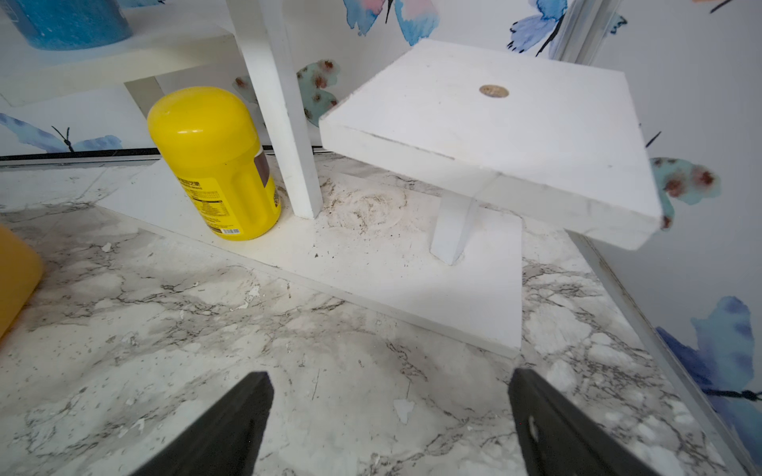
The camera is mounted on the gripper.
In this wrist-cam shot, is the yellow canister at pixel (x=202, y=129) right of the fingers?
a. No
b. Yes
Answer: a.
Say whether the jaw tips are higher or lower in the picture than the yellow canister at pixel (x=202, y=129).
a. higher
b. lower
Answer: b.
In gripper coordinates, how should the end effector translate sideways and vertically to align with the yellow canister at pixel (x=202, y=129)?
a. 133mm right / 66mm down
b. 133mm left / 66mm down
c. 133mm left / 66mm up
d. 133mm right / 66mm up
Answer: c.
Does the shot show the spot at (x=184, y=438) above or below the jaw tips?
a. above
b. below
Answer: b.
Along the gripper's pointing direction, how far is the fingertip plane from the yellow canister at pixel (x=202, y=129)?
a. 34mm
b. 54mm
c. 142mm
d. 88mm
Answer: c.
